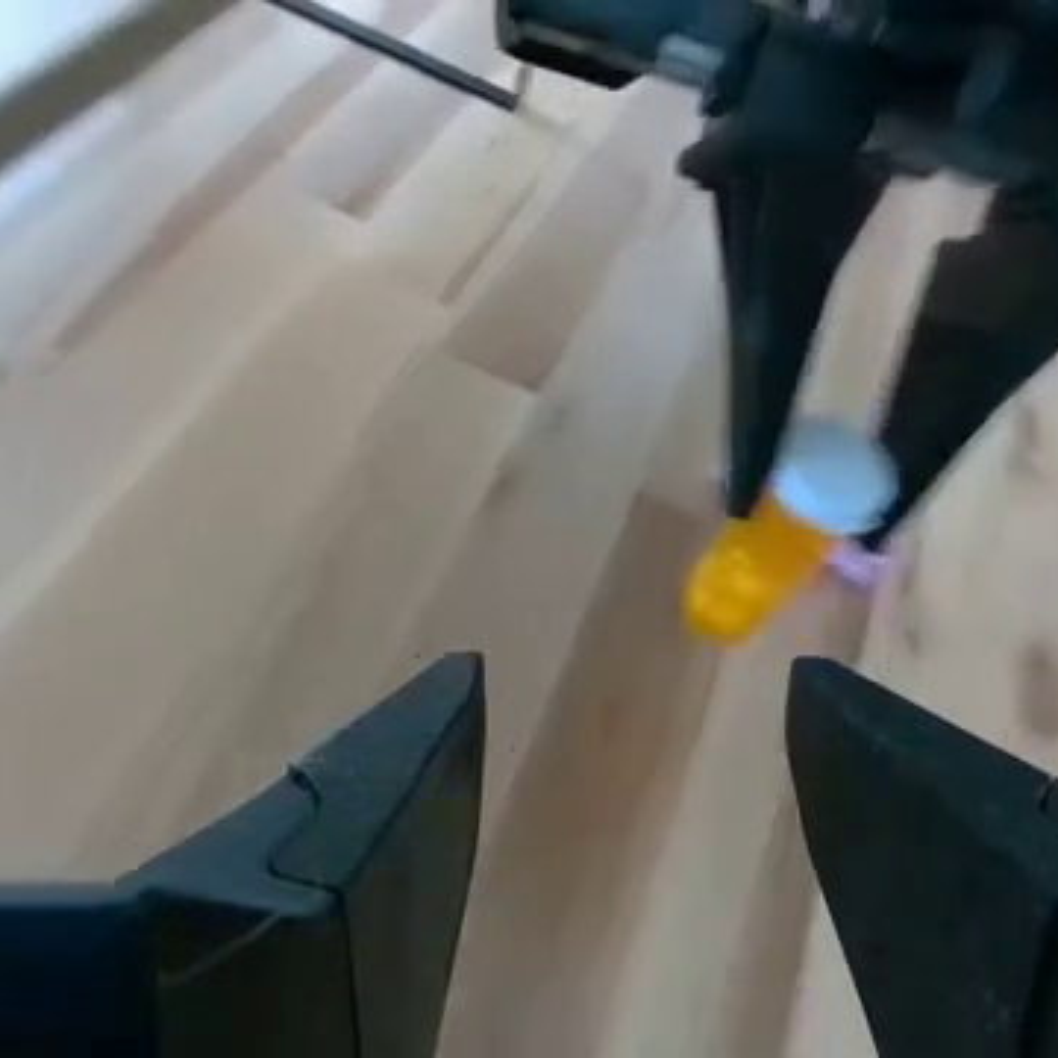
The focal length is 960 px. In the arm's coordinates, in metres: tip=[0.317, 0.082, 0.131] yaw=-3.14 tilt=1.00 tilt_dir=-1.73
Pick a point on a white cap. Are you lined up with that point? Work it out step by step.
White cap: pixel (833, 483)
Going straight down, the gripper lands at: (464, 976)
Gap right in the image ≈ 0.060 m
Gap up in the image ≈ 0.081 m
Image right, in the arm's axes = (cos(yaw), sin(yaw)) = (cos(-3.14), sin(-3.14)) = (-1.000, -0.002)
Image up, in the arm's axes = (-sin(yaw), cos(yaw)) = (0.002, -1.000)
Move = gap right × image right + gap up × image up = 0.060 × (-1.000, -0.002) + 0.081 × (0.002, -1.000) = (-0.060, -0.081) m
Target = tip + move = (0.317, 0.082) + (-0.060, -0.081) = (0.257, 0.001) m
Distance to move = √((-0.060)² + (-0.081)²) = 0.101 m
Lined up (within 0.02 m)? 0.101 ≥ 0.02, so no
